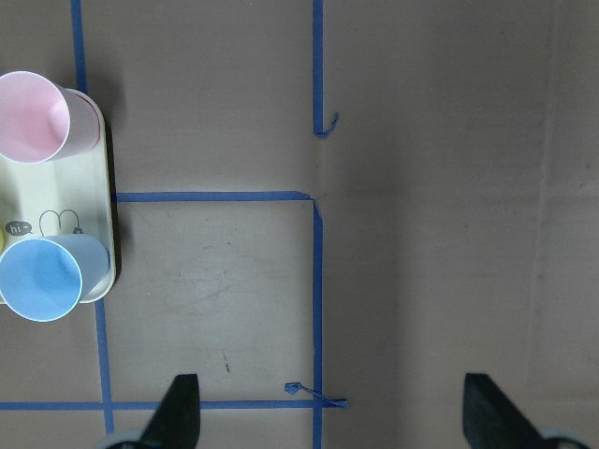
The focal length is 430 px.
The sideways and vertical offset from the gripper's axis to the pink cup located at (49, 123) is 27.4 cm left and 12.9 cm up.
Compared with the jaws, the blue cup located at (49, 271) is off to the left.
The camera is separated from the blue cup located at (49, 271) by 44.6 cm.
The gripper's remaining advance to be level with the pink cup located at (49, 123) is 29.8 cm.
